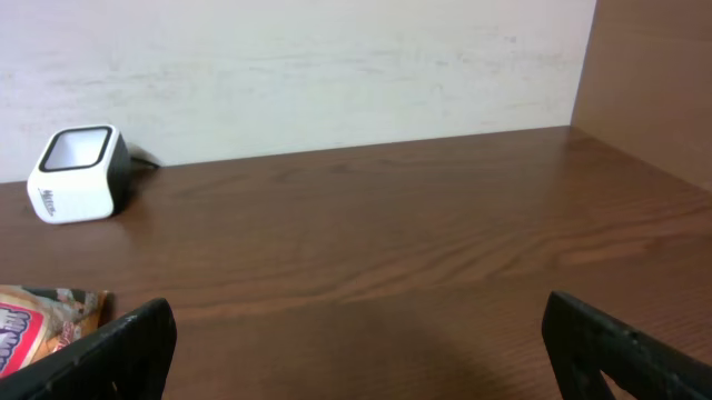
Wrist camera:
Q: Could you check which is nearer to the camera, point <111, 32> or point <494, 103>?
A: point <111, 32>
Q: Checking: how far is point <165, 72> from my camera right now?
A: roughly 51.7 centimetres
Q: Quick one: depth of point <342, 346>?
A: roughly 28.2 centimetres
Q: If I drew a straight line from point <342, 346> to point <494, 103>, how long would it be?
A: roughly 52.0 centimetres
Q: Find the depth of point <288, 66>.
A: roughly 54.3 centimetres
Q: Can you tell how far point <426, 29> is from the camera?
A: roughly 55.3 centimetres
Q: I'm wondering how far point <678, 272> is from point <426, 29>.
A: roughly 44.0 centimetres
Q: Depth to point <678, 272>, please.
A: roughly 33.9 centimetres
